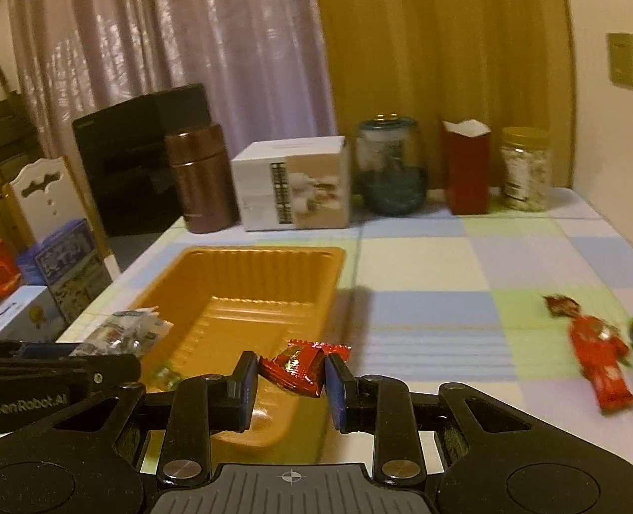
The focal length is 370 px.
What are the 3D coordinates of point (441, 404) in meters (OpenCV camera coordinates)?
(0.031, 0.036, 0.083)

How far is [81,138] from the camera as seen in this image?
85.0 centimetres

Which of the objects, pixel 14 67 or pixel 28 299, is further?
pixel 14 67

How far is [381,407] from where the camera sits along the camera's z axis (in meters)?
0.079

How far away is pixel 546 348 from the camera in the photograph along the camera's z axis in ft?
1.039

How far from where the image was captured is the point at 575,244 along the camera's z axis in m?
0.475

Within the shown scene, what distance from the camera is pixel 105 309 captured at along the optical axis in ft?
1.571

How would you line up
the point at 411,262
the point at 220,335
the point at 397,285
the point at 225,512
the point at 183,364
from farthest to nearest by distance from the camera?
the point at 411,262
the point at 397,285
the point at 220,335
the point at 183,364
the point at 225,512

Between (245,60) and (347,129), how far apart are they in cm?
100.5

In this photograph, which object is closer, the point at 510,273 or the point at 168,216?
the point at 510,273

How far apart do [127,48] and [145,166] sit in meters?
1.012

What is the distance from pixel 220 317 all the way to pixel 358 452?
0.250 m

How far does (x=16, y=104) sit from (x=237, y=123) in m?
1.483

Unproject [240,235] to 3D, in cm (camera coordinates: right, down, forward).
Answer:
(-13.4, -3.9, 64.8)

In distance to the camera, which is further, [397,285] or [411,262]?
[411,262]

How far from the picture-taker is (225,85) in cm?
146.7

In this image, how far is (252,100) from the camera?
59.40 inches

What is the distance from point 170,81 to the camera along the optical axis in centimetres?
146.3

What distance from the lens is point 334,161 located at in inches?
22.56

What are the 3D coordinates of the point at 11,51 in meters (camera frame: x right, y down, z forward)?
(-1.803, -1.292, 1.417)

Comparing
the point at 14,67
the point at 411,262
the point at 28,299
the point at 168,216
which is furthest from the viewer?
the point at 14,67

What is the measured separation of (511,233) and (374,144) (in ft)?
0.860

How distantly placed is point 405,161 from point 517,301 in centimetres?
30.4
